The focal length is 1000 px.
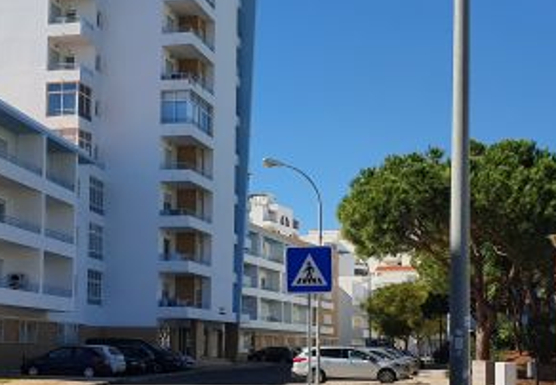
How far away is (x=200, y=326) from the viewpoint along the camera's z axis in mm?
71725

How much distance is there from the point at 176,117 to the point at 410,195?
1095 inches

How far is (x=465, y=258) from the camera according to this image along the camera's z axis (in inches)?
295

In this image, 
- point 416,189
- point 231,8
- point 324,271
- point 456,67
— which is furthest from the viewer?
point 231,8

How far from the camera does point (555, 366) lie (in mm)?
35013

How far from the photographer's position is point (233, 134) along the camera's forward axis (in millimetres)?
73318

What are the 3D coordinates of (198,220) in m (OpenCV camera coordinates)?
(-5.20, 1.84, 65.93)

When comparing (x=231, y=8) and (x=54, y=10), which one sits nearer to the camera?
(x=54, y=10)

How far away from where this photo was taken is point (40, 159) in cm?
5266

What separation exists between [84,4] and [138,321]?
2029 centimetres

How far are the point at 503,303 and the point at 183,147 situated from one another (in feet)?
95.3

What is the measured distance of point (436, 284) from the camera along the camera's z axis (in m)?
52.5

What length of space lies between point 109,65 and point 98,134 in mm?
4510

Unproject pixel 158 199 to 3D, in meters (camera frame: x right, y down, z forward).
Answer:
(-7.61, 0.45, 64.18)

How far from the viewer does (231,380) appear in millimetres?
41895

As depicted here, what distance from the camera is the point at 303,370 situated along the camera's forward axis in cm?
4107

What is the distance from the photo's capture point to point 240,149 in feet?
251

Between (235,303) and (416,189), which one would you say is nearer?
(416,189)

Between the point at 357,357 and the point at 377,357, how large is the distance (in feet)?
2.91

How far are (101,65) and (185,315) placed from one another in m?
17.1

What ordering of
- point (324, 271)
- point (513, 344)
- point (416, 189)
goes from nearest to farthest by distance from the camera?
point (324, 271), point (416, 189), point (513, 344)

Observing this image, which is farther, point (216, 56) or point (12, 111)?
point (216, 56)

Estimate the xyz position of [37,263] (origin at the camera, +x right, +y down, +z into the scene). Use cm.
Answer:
(-1238, 369, 5144)
